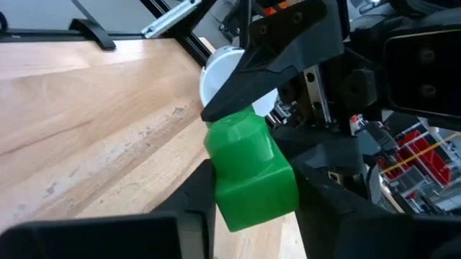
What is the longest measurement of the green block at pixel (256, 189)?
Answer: 1.8 inches
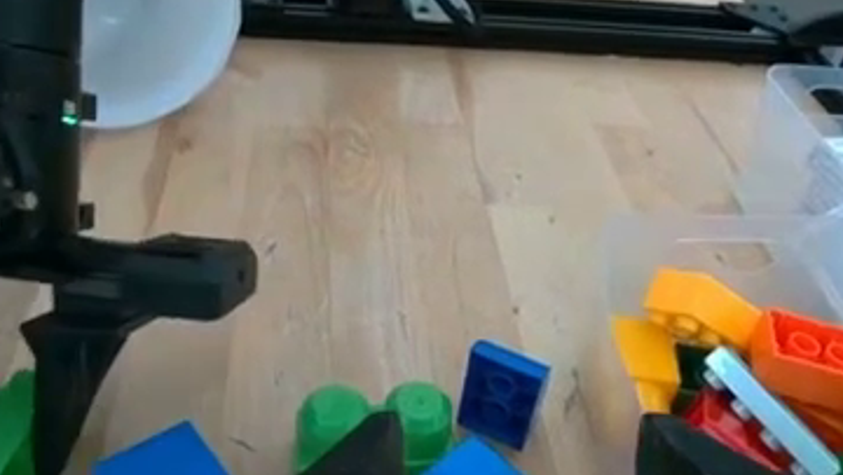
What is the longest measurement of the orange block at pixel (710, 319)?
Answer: 1.9 inches
